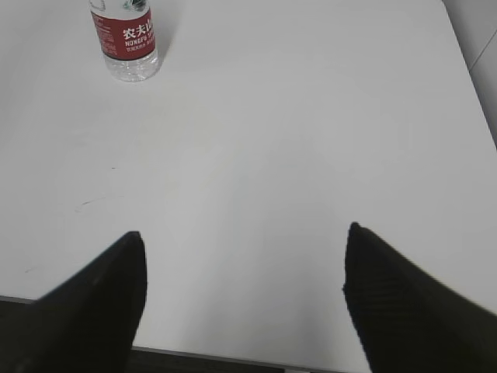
1. how far do my fingers have to go to hit the bottle, each way
Measure in cm.
The move is 12.3 cm to the left, 5.1 cm up and 33.5 cm forward.
